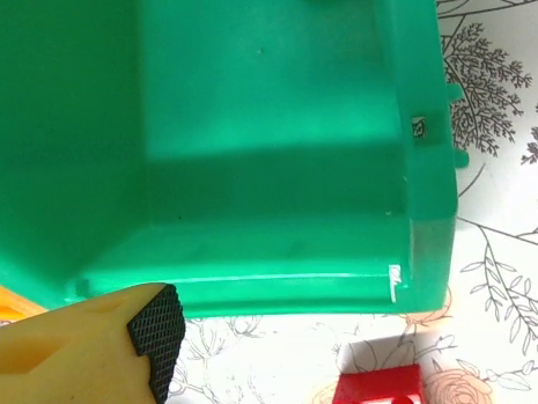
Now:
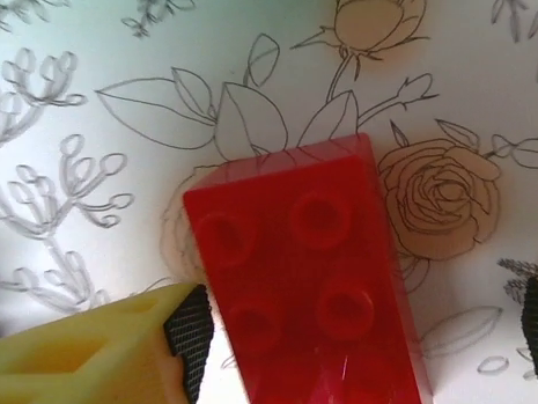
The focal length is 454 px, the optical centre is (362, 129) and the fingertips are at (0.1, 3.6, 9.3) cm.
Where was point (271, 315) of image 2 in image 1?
out of view
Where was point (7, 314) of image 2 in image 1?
out of view
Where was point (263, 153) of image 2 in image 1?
[362, 371]
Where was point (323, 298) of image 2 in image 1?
out of view
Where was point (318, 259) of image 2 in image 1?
out of view
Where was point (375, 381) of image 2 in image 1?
out of view
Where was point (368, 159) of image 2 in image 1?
[420, 378]
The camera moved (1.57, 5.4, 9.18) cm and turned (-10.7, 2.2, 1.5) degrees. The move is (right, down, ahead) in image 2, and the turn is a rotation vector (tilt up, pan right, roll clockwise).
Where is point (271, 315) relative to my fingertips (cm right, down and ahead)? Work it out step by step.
Same point in image 1: out of view, so can't triangulate
Depth by eye ≈ 7.6 cm
Right of the camera = (x − centre x) × depth / focal length = (271 − 362) × 7.6 / 454 = -1.5 cm
Down from the camera = (y − centre y) × depth / focal length = (315 − 129) × 7.6 / 454 = 3.1 cm
From the fingertips = (right, down, depth) − fingertips = (-1.5, 3.1, 7.6) − (0.1, 3.6, 9.3) = (-1.6, -0.5, -1.7) cm
Would closing now pinch that exact spot? maybe
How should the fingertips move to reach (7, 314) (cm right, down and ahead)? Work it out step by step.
Same point in image 1: out of view, so can't triangulate
Depth by eye ≈ 10.6 cm
Right of the camera = (x − centre x) × depth / focal length = (7 − 362) × 10.6 / 454 = -8.3 cm
Down from the camera = (y − centre y) × depth / focal length = (314 − 129) × 10.6 / 454 = 4.3 cm
From the fingertips = (right, down, depth) − fingertips = (-8.3, 4.3, 10.6) − (0.1, 3.6, 9.3) = (-8.4, 0.7, 1.3) cm
Would closing now pinch that exact spot? no
